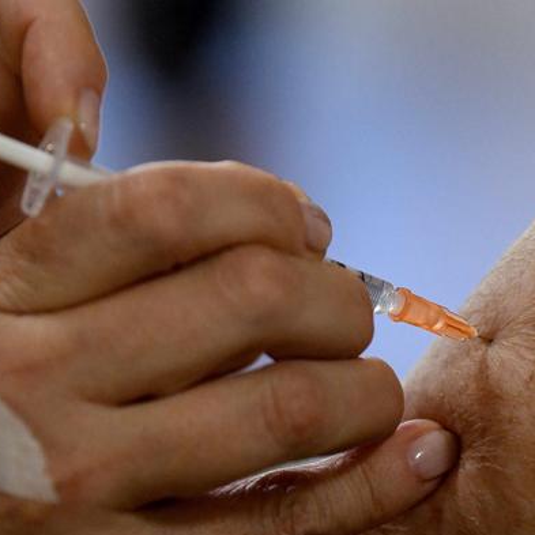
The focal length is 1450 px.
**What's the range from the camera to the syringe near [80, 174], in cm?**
Approx. 24.2 cm

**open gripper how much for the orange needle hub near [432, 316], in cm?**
Approx. 0.5 cm

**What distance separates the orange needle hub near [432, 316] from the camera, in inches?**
Approx. 10.9 in

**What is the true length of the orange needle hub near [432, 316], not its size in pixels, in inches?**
Approx. 0.7 in

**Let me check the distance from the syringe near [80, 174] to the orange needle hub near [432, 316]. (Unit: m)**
Approx. 0.077 m

